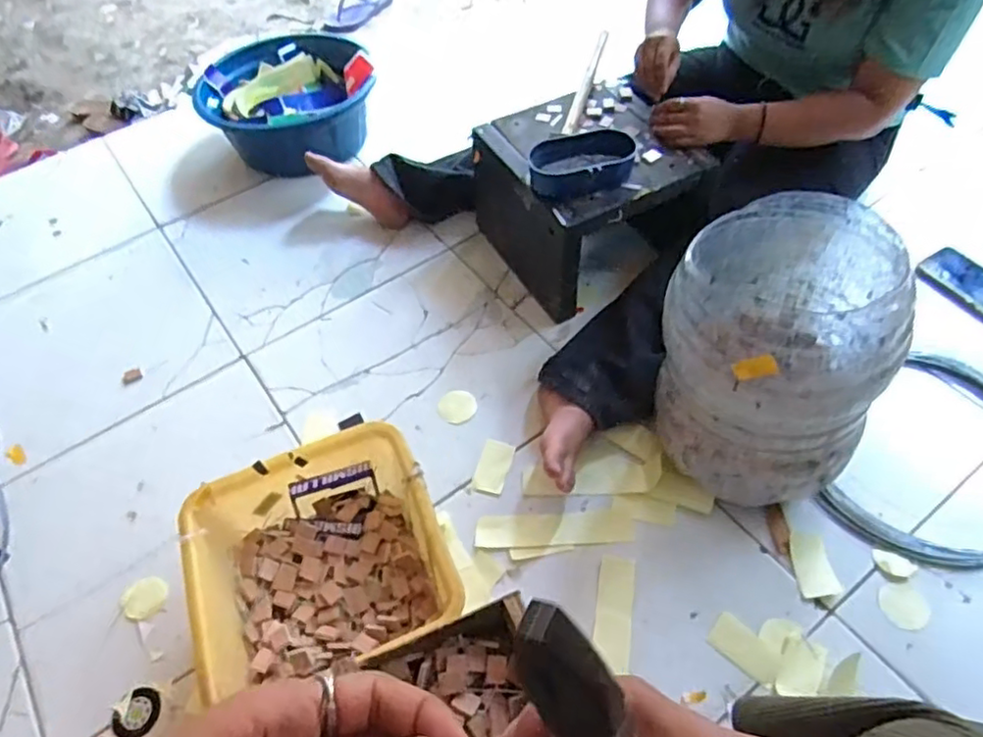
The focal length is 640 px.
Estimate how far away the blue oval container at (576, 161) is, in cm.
91.2
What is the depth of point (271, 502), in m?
0.704
